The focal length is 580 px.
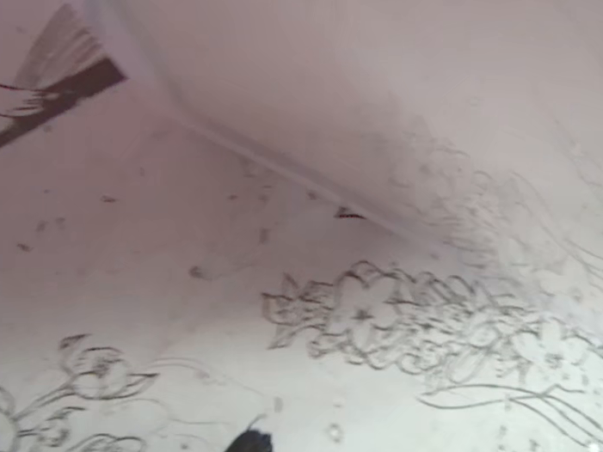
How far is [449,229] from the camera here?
0.514 feet

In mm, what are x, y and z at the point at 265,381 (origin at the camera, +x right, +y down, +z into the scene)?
(-7, 38, 170)

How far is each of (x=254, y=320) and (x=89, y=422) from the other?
0.159 feet

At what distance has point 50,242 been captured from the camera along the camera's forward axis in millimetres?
175

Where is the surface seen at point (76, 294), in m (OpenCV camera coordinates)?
(-0.056, 0.015, 0.176)

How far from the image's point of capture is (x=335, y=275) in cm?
16.3

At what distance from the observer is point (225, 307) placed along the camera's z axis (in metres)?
0.169

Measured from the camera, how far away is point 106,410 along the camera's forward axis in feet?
0.582

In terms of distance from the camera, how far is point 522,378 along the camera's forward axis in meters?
0.157

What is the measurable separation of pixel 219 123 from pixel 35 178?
0.049 m

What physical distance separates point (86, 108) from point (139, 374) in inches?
2.65

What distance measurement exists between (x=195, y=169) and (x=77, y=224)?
0.108 feet

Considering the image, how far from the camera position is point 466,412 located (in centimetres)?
16.1

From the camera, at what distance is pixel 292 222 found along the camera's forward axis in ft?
0.538

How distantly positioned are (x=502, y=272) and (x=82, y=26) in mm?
129

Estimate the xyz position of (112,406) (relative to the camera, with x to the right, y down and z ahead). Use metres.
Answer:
(-0.046, 0.043, 0.177)

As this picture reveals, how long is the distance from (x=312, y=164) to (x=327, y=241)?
0.020m

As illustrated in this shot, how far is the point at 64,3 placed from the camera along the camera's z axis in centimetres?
16.8
